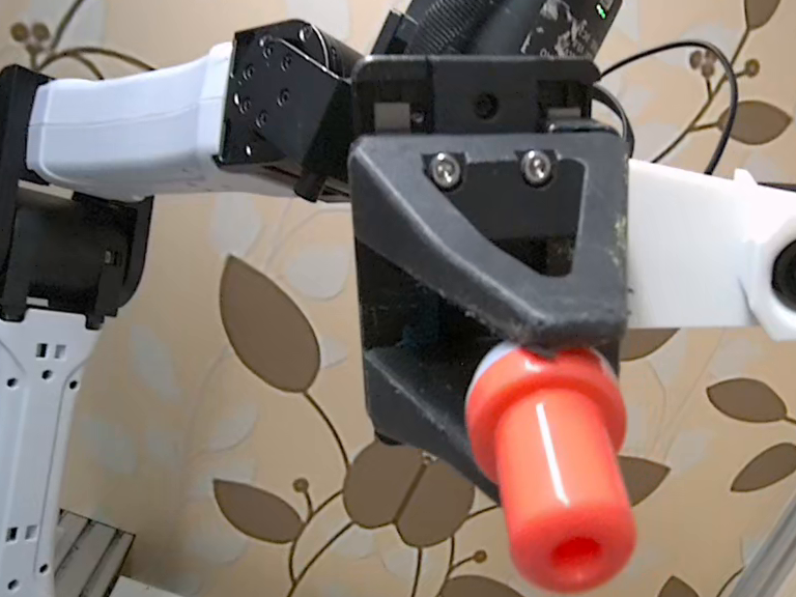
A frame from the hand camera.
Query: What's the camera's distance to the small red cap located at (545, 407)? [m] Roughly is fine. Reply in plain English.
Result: In this image, the depth of the small red cap located at (545, 407) is roughly 0.11 metres.
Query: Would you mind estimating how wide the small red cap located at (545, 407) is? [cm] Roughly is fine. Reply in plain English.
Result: The true width of the small red cap located at (545, 407) is 2 centimetres.
